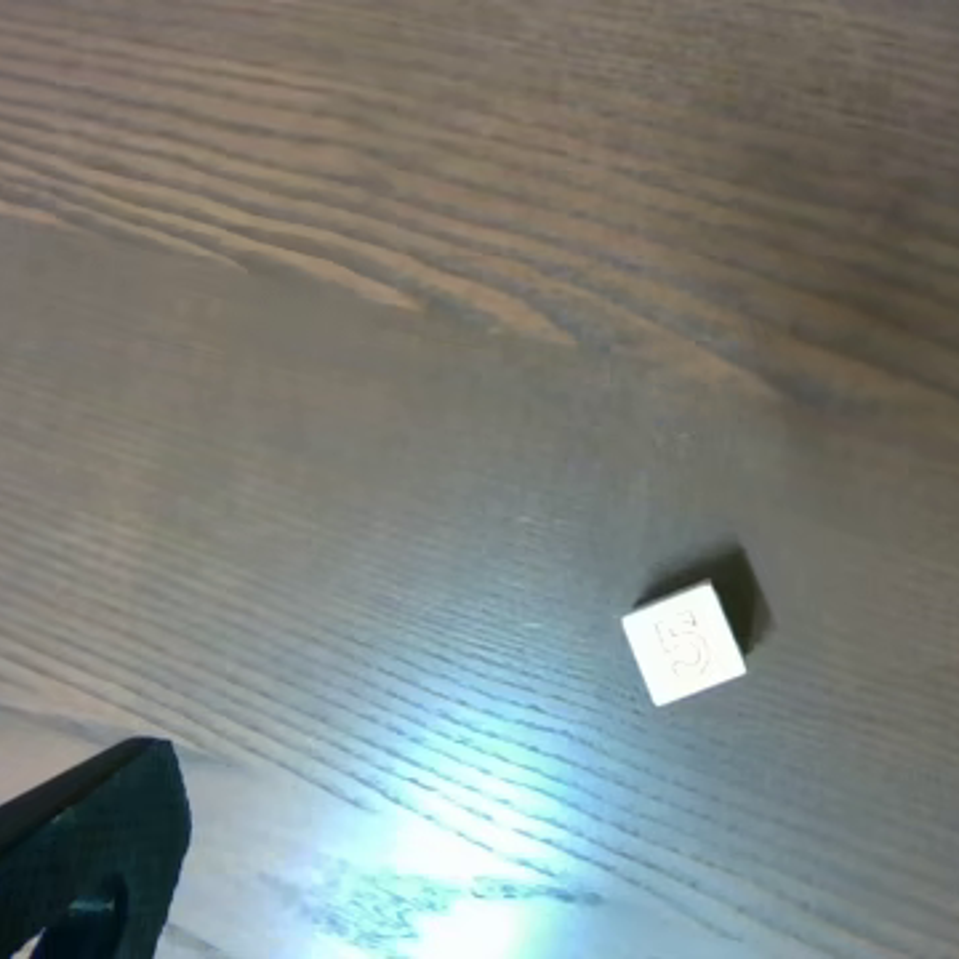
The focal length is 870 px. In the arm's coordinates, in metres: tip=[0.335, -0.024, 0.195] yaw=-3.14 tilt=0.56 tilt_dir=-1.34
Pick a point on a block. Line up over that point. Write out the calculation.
Block: pixel (683, 640)
Where the gripper would land: (652, 640)
Offset right in the picture ≈ 0.010 m
Offset up in the picture ≈ 0.000 m
Picture right, in the arm's axes = (cos(yaw), sin(yaw)) = (cos(-3.14), sin(-3.14)) = (-1.000, -0.002)
Picture up, in the arm's axes = (-sin(yaw), cos(yaw)) = (0.002, -1.000)
Move = offset right × picture right + offset up × picture up = 0.010 × (-1.000, -0.002) + 0.000 × (0.002, -1.000) = (-0.010, 0.000) m
New position = tip + move = (0.335, -0.024) + (-0.010, 0.000) = (0.325, -0.024) m
Distance to move = √((-0.010)² + 0.000²) = 0.010 m
Lined up before moving (within 0.02 m)? 0.010 < 0.02, so yes
